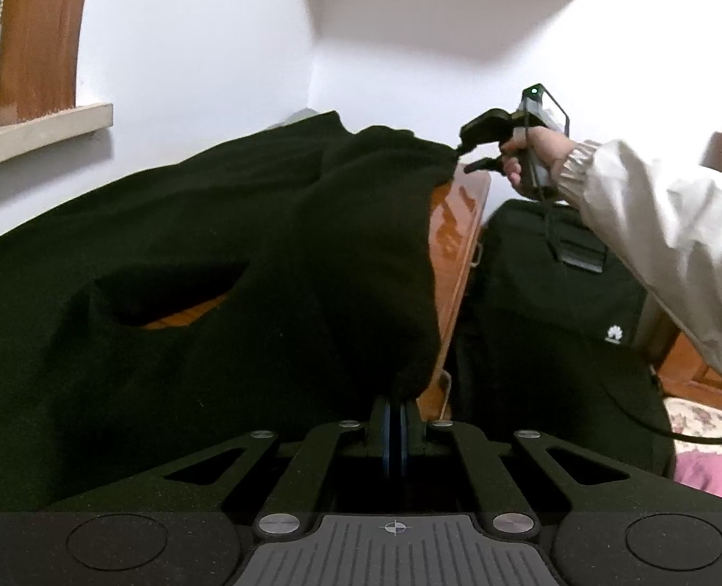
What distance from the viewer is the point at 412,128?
77.3 cm

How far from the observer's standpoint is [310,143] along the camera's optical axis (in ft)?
1.835

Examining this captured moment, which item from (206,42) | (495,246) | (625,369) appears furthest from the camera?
(495,246)

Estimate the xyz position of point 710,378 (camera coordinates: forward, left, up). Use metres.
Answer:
(0.579, -0.717, -0.170)

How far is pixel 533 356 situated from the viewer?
570mm

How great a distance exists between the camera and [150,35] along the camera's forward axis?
1.198ft

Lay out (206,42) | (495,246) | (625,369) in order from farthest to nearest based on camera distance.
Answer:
(495,246) → (625,369) → (206,42)

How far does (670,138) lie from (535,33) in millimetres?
334

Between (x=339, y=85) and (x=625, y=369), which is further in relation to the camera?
(x=339, y=85)

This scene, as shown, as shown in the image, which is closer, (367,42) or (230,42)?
(230,42)

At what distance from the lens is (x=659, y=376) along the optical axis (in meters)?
0.608

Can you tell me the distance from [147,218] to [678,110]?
2.874 ft

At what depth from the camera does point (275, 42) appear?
598 millimetres

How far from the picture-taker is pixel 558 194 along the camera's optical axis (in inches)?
17.58

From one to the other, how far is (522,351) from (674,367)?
14.43 inches

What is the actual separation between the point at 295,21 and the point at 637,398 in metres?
0.893

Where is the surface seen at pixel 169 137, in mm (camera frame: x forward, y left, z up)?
(471, 262, 212)

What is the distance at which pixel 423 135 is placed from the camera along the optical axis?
0.774m

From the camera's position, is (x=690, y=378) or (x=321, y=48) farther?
(x=321, y=48)

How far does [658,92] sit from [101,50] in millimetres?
884

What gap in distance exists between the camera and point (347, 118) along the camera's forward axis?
2.651ft

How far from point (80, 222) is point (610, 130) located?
83.7cm

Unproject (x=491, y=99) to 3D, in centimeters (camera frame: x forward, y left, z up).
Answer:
(68.5, -24.5, 38.0)
